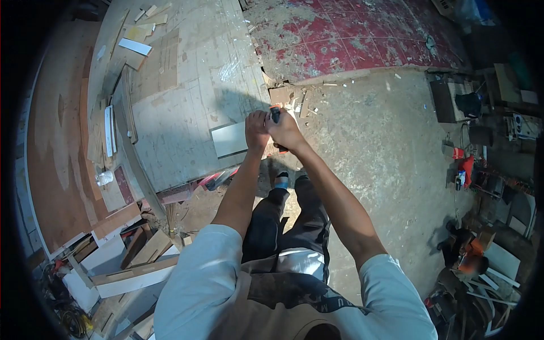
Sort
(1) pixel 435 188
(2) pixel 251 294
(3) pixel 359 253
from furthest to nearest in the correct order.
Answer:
(1) pixel 435 188 → (3) pixel 359 253 → (2) pixel 251 294

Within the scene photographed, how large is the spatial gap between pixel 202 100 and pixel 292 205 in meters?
1.06

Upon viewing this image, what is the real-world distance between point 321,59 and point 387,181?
1182 millimetres

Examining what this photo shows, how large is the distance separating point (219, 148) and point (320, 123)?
910mm

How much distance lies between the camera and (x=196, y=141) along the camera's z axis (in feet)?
1.97

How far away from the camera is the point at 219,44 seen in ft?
1.69

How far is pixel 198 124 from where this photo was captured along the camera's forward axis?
58.3 cm

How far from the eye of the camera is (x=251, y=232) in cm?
53.0

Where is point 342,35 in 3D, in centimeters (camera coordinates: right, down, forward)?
(47.7, -110.3, 97.2)

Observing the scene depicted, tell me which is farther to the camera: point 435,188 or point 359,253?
point 435,188

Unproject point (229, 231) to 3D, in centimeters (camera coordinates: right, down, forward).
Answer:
(-8.6, 9.2, 27.2)

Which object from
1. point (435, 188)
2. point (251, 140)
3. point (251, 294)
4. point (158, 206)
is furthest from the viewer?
point (435, 188)

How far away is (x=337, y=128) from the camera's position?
4.195 ft

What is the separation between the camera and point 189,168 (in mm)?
618

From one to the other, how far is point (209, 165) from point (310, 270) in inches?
19.94

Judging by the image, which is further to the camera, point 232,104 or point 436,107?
point 436,107

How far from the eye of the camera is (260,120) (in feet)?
1.75

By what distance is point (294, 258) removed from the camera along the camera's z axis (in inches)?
18.64

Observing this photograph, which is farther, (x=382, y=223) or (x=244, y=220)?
(x=382, y=223)

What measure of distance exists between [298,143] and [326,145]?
1024 millimetres

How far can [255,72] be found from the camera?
0.55 m

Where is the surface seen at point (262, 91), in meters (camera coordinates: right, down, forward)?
(-0.068, -0.299, 0.568)

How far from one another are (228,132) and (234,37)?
405 millimetres
